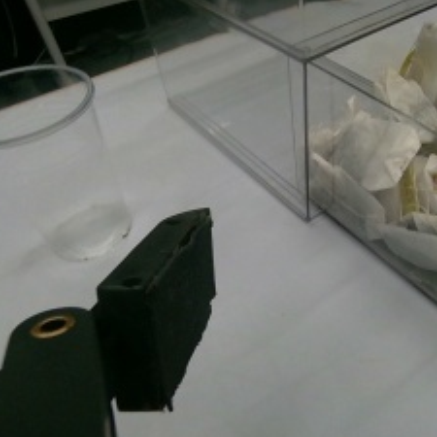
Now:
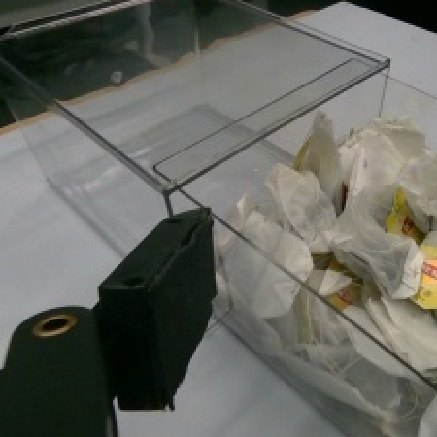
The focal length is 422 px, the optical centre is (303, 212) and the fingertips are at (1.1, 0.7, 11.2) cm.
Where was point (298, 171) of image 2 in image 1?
[403, 78]
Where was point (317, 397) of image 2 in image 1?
[414, 272]
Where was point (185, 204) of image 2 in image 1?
[320, 76]
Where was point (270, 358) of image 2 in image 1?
[372, 241]
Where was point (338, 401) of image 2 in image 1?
[435, 271]
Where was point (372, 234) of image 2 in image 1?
out of view
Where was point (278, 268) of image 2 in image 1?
[387, 150]
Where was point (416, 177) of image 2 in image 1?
out of view
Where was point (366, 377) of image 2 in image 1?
out of view
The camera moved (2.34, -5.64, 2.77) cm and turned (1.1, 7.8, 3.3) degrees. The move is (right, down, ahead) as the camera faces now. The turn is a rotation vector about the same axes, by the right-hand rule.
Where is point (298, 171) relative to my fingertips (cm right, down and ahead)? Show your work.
In image 1: (403, 78)
Lens distortion: small
Corrected for the turn = (403, 78) rotated by (-1.1, -7.8, -3.3) degrees = (336, 86)
Disparity in y = 86 − 171 = -85 px
Pixels from centre = 86 − 212 = -126 px
Depth = (focal length × move down − pixels from centre × move ahead) ÷ disparity = (422 × (-5.64) − (-126) × 2.77) ÷ (-85) = (-2380.08 − (-349.02)) ÷ (-85) = -2031.06 ÷ (-85) = 23.9 cm
Right of the camera = (x − centre x) × depth ÷ focal length = (298 − 303) × 23.9 ÷ 422 = -0.3 cm
Down from the camera = (y − centre y) × depth ÷ focal length = (171 − 212) × 23.9 ÷ 422 = -2.3 cm
From the fingertips = (right, down, depth) − fingertips = (-0.3, -2.3, 23.9) − (1.1, 0.7, 11.2) = (-1.4, -3.0, 12.7) cm
Would closing now pinch that exact spot? no
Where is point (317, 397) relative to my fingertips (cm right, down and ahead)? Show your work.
In image 1: (414, 272)
Lens distortion: small
Corrected for the turn = (414, 272) rotated by (-1.1, -7.8, -3.3) degrees = (358, 274)
Disparity in y = 274 − 397 = -123 px
Pixels from centre = 274 − 212 = 62 px
Depth = (focal length × move down − pixels from centre × move ahead) ÷ disparity = (422 × (-5.64) − 62 × 2.77) ÷ (-123) = (-2380.08 − 171.74) ÷ (-123) = -2551.82 ÷ (-123) = 20.7 cm
Right of the camera = (x − centre x) × depth ÷ focal length = (317 − 303) × 20.7 ÷ 422 = 0.7 cm
Down from the camera = (y − centre y) × depth ÷ focal length = (397 − 212) × 20.7 ÷ 422 = 9.1 cm
From the fingertips = (right, down, depth) − fingertips = (0.7, 9.1, 20.7) − (1.1, 0.7, 11.2) = (-0.4, 8.4, 9.5) cm
Would closing now pinch that exact spot? no
